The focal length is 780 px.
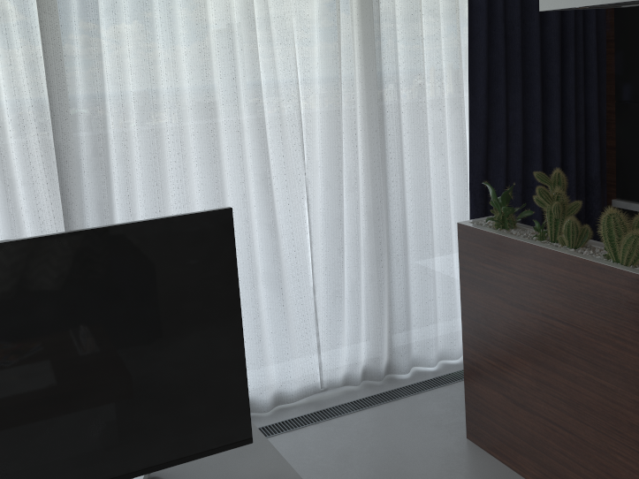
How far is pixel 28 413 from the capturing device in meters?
2.05

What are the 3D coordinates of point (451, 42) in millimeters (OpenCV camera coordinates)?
(674, -1005, 3911)

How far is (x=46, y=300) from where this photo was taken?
2.02 m

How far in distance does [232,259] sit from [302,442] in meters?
1.60

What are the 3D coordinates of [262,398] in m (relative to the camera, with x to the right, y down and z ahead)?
(-0.27, 0.75, 3.82)

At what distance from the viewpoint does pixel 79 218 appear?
10.9 ft

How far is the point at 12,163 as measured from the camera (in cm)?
320

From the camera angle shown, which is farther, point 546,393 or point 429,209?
point 429,209

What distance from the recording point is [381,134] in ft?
12.5

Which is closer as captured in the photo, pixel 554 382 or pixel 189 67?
pixel 554 382

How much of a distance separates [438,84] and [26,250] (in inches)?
98.6

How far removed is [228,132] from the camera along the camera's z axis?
3.54m

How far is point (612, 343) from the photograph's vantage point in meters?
2.55

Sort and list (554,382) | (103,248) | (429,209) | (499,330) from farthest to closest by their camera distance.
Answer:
(429,209), (499,330), (554,382), (103,248)

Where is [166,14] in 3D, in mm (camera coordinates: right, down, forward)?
(-655, -962, 3292)

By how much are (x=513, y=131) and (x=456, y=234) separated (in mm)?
634

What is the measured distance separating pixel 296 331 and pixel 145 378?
1735 mm

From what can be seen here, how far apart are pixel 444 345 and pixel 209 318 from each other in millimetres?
2306

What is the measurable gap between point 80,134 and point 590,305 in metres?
2.13

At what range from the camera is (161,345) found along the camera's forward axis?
2168mm

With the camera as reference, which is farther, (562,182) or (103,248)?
(562,182)

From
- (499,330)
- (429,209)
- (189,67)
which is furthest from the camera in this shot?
(429,209)

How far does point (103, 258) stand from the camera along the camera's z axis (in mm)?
2056
